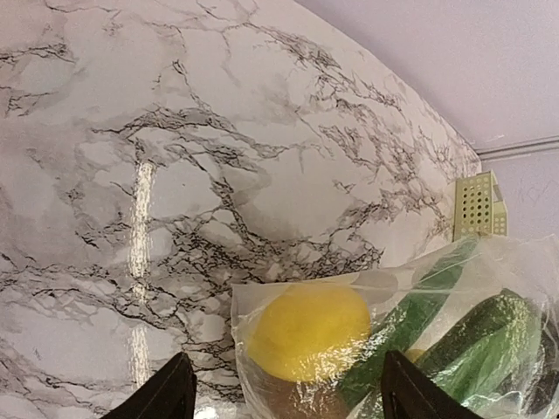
Length of the straight line joining the surface at column 393, row 189 and the surface at column 277, row 46 in centimetres? Number only.
Answer:
22.5
How far does the surface at column 277, row 46 lie from the point of view of this shot in centimetres? Number only.
Answer:
25.6
Which is the more faraway one, the surface at column 396, row 146 or the surface at column 317, row 121?
Answer:
surface at column 396, row 146
Quick one: depth of the surface at column 332, row 201 in centimetres? Number only.
Answer:
28.6
Which is the more distant of the surface at column 283, row 14 and the surface at column 393, row 189?
Answer:
surface at column 393, row 189
Camera distance of the surface at column 73, row 321 in centimetres? Number only.
Answer:
13.7
need distance the surface at column 332, row 201 to the surface at column 396, row 146
(Unit: centimetres) Number only.
Answer:
16.8
How far is the surface at column 73, row 321 away from the surface at column 317, row 121 in centimetres? Number only.
Answer:
26.5
